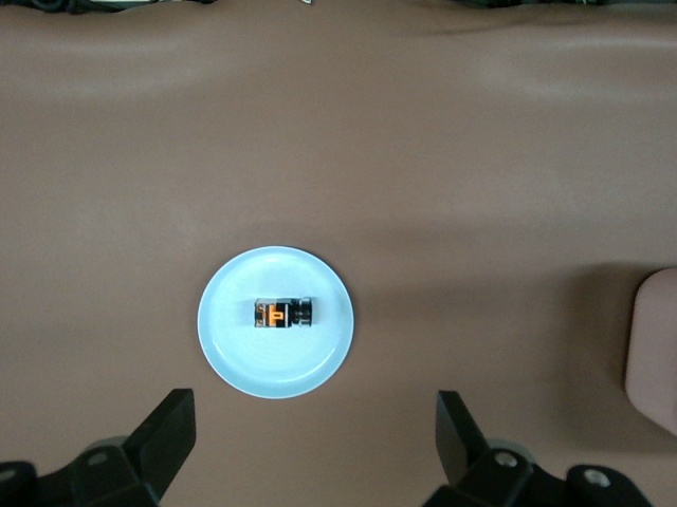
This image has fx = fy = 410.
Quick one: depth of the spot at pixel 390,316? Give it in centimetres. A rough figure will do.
The spot at pixel 390,316 sits about 52 cm away.
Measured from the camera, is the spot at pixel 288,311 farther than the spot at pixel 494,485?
yes
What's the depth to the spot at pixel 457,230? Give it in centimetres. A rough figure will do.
Roughly 52 cm from the viewpoint.
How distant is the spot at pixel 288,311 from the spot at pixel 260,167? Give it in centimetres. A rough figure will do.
It comes to 18 cm.
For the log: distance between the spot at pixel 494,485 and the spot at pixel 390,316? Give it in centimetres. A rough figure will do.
Roughly 43 cm in a straight line.
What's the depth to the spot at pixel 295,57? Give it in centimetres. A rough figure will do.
49 cm from the camera.
